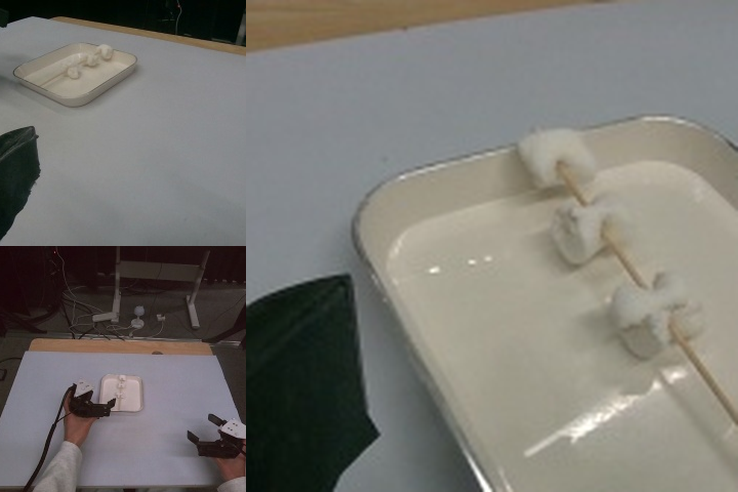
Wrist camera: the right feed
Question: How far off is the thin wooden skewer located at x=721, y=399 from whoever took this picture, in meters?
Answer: 0.173 m or so.

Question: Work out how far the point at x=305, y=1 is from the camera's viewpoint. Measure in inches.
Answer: Close to 15.6 in.

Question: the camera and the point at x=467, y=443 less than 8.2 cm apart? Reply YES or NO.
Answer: NO

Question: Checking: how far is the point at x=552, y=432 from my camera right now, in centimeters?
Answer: Looks like 17.5 cm.

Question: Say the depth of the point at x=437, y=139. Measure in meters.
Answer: About 0.272 m from the camera.

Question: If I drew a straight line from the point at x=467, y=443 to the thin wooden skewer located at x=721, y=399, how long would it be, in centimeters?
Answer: roughly 7.4 cm

